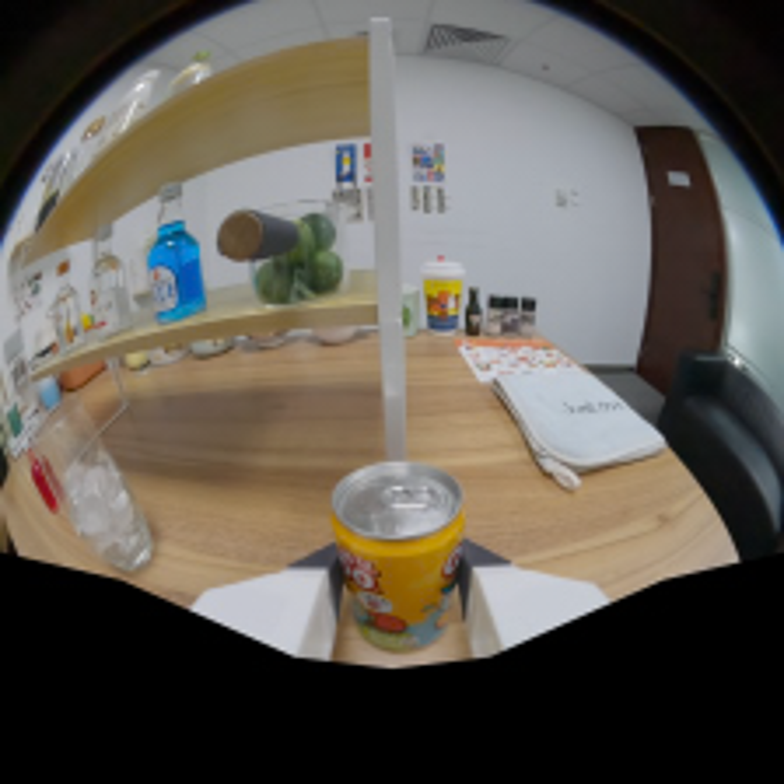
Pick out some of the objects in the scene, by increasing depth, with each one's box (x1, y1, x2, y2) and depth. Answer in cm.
green lime: [287, 220, 315, 266], 13.4 cm
green lime: [301, 214, 336, 252], 13.9 cm
green lime: [256, 256, 294, 304], 14.0 cm
blue glass bottle: [147, 182, 206, 326], 14.0 cm
clear glass bowl: [248, 200, 350, 304], 14.4 cm
green lime: [304, 252, 343, 294], 14.8 cm
wooden shelf: [32, 270, 378, 382], 16.2 cm
white fabric pouch: [494, 368, 665, 490], 28.7 cm
spice jar: [483, 294, 504, 336], 57.7 cm
spice jar: [518, 298, 536, 340], 58.8 cm
spice jar: [500, 298, 522, 336], 58.9 cm
small dark bottle: [466, 287, 483, 336], 59.1 cm

